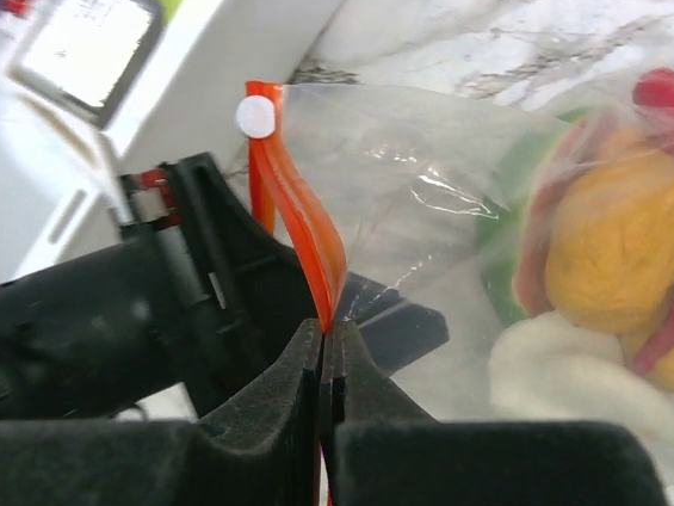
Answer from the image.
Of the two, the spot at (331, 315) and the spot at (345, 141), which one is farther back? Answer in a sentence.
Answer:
Between the spot at (331, 315) and the spot at (345, 141), the more distant from the lens is the spot at (345, 141).
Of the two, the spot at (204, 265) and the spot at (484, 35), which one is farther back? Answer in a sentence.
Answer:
Between the spot at (204, 265) and the spot at (484, 35), the more distant from the lens is the spot at (484, 35).
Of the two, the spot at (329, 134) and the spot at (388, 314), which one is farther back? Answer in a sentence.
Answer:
Between the spot at (329, 134) and the spot at (388, 314), the more distant from the lens is the spot at (329, 134).
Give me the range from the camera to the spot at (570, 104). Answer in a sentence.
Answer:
The spot at (570, 104) appears at a camera distance of 0.336 m.
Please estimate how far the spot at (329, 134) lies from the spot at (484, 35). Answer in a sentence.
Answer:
The spot at (484, 35) lies at a distance from the spot at (329, 134) of about 0.132 m.
